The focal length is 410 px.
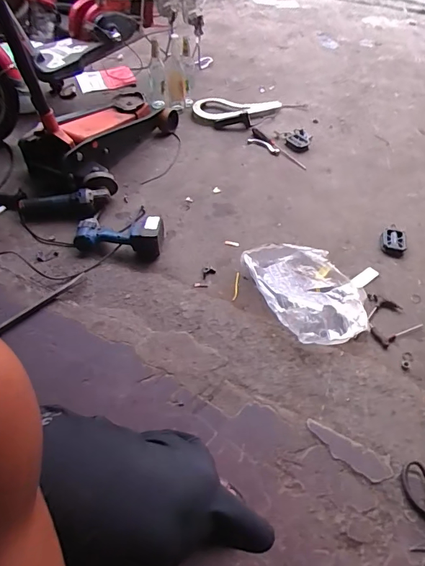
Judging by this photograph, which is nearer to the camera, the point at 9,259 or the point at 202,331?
the point at 202,331

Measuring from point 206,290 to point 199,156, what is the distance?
0.644 metres

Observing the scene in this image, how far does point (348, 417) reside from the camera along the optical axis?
0.840 metres

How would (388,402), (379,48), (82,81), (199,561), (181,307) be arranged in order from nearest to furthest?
(199,561)
(388,402)
(181,307)
(82,81)
(379,48)

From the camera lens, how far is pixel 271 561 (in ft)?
2.223

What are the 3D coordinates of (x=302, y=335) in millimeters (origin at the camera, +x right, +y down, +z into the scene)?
(208, 122, 937)

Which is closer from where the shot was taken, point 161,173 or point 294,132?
point 161,173

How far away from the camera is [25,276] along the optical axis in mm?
1040

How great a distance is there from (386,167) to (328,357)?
872mm

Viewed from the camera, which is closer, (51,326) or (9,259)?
(51,326)

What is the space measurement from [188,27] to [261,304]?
1.508m

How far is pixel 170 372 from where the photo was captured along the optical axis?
2.883 ft

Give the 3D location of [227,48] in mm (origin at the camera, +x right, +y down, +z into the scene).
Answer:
(81, -1230, 2134)

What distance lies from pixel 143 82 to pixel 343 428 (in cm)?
162.7

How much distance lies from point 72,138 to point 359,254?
92.4cm

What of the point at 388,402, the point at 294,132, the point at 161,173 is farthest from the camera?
the point at 294,132

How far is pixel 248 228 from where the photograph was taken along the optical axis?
1227mm

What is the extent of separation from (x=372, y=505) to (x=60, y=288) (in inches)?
32.45

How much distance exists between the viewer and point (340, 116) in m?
1.734

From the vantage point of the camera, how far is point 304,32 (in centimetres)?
232.3

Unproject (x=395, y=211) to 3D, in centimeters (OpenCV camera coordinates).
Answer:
(58.8, -23.0, 130.4)

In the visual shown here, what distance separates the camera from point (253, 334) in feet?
3.145

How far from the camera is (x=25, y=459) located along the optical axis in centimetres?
23.4
